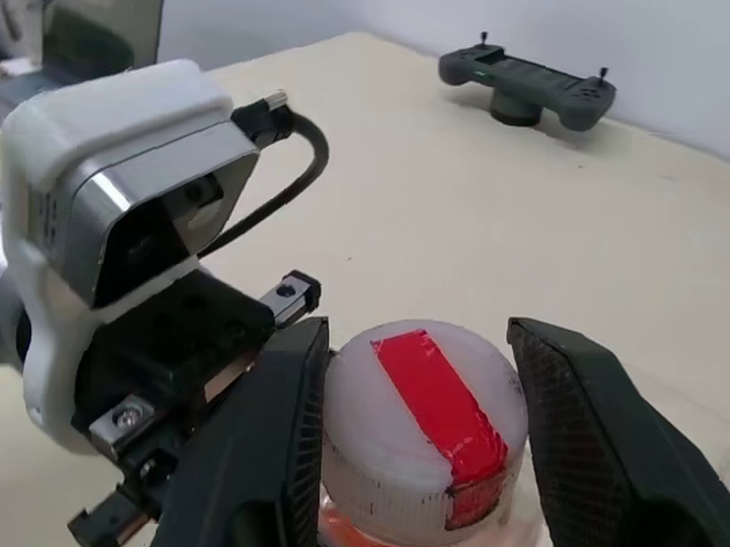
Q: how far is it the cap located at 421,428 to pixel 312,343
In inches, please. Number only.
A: 0.9
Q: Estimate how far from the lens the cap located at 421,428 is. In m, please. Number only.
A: 0.085
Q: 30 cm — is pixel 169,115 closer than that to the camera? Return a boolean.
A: True
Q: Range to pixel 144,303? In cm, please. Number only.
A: 14.6
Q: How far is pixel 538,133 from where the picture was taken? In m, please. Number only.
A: 0.620
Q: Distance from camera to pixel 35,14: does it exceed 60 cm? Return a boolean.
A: True
